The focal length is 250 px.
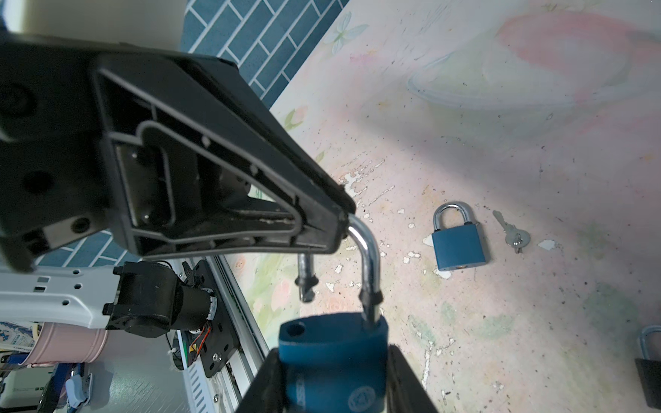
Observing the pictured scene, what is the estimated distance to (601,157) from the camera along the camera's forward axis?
0.242m

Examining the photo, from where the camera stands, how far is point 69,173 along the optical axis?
72 mm

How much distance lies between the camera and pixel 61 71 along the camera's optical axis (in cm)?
6.3

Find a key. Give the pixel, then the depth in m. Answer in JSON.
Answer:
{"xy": [512, 233], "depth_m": 0.253}

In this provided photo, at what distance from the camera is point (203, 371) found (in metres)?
0.395

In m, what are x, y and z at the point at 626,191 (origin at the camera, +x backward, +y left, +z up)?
(-0.223, -0.260, 0.012)

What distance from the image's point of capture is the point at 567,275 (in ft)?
0.724

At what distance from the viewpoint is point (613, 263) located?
209 millimetres

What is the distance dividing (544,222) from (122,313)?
0.479 meters

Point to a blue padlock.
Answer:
[332, 353]

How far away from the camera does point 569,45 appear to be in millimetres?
300

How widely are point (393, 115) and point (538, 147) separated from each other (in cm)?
19.0

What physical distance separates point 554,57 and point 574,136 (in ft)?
0.353

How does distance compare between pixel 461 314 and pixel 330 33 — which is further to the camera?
pixel 330 33

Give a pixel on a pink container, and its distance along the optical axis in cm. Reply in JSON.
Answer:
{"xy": [66, 347], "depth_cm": 50.2}

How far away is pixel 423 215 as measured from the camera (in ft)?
1.016

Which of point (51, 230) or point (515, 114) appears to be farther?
point (515, 114)

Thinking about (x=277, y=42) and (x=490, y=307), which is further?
(x=277, y=42)

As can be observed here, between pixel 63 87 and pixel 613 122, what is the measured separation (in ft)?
1.279

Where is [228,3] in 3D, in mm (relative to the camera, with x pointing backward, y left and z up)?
(-520, 204, 379)
